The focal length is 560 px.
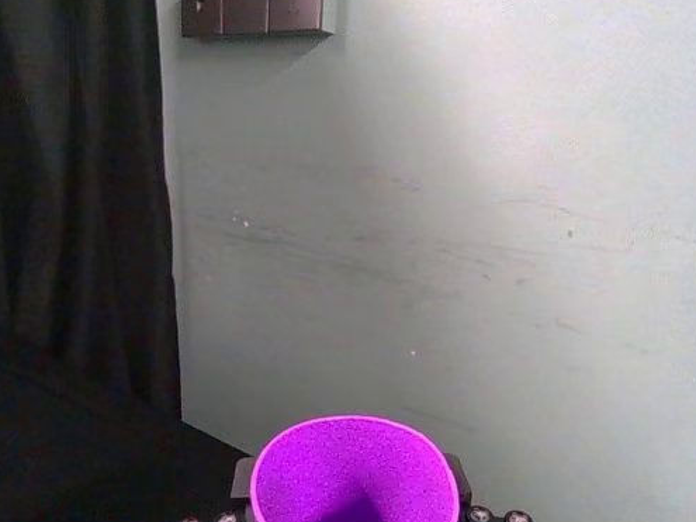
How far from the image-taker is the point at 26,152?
0.849 m

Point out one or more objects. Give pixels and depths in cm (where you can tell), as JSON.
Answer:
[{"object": "cup", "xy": [352, 507]}, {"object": "dark curtain", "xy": [0, 159], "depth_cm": 82.5}]

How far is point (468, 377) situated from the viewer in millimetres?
779

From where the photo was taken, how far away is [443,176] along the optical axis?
29.28 inches

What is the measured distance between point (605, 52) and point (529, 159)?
0.136m

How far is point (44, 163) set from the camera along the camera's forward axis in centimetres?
87.0

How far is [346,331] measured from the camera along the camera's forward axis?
0.867 metres

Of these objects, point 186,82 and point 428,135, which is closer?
point 428,135

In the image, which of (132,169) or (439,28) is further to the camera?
(132,169)

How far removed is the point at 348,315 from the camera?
0.860 meters

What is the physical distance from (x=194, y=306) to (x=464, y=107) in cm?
60.9

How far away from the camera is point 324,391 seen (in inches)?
36.01

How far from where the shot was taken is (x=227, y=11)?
830 mm

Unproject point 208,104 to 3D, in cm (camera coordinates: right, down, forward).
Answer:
(-23.6, -26.4, 92.8)

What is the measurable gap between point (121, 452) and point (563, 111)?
630mm

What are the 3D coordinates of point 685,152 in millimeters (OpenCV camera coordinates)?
(355, -114, 608)

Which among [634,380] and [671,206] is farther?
[634,380]

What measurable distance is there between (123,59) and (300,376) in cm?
60.7
